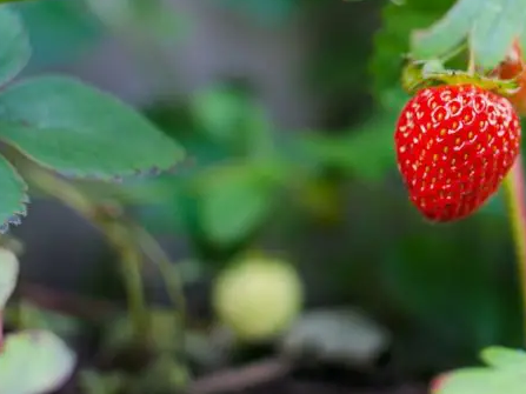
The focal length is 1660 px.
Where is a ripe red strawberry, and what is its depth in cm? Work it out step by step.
Pixel: (455, 147)
Edges: (426, 216), (480, 87)
Apparent size = sqrt((480 - 426)**2 + (216 - 87)**2) = 140 px
Actual size ~ 1.7 cm
Depth = focal length * actual size / apparent size = 1660 * 1.7 / 140 = 20.2 cm
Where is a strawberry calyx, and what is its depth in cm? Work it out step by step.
Pixel: (451, 77)
Edges: (401, 73), (518, 85)
Apparent size = sqrt((518 - 401)**2 + (85 - 73)**2) = 118 px
Actual size ~ 1.5 cm
Depth = focal length * actual size / apparent size = 1660 * 1.5 / 118 = 21.1 cm
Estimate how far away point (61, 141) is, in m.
0.227
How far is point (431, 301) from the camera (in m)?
0.340
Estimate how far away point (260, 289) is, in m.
0.315
